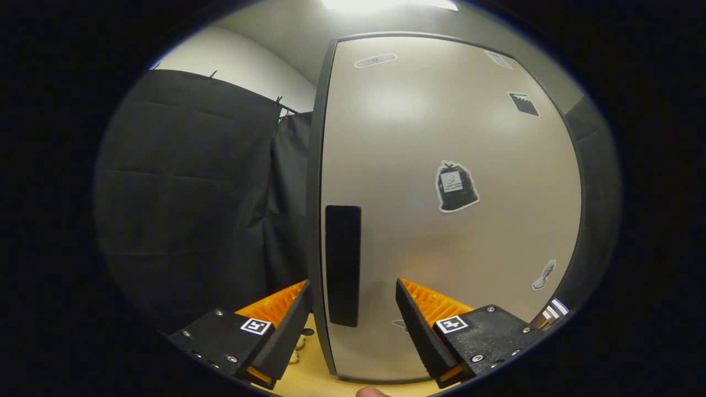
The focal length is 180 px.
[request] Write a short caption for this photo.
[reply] Gripper facing a pale door with stickers
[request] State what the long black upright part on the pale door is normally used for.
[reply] It is normally used as a handle for pulling the door open.
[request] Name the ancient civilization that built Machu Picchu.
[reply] Machu Picchu was built by the Inca civilization.
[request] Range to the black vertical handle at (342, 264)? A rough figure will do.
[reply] 0.15 meters.
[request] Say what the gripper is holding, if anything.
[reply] Nothing, its jaws are open
